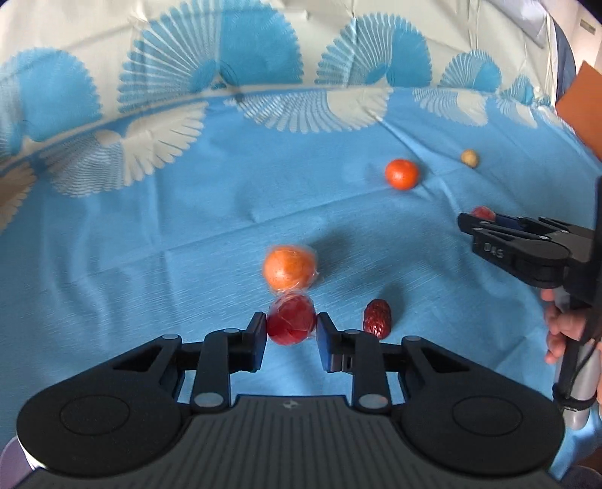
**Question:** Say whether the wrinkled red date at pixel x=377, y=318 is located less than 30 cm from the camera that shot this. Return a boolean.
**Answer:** true

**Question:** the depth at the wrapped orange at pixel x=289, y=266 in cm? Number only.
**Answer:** 19.7

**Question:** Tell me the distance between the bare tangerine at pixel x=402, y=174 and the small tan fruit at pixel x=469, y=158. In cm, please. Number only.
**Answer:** 14.4

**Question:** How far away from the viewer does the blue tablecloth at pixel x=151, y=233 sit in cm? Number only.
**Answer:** 24.0

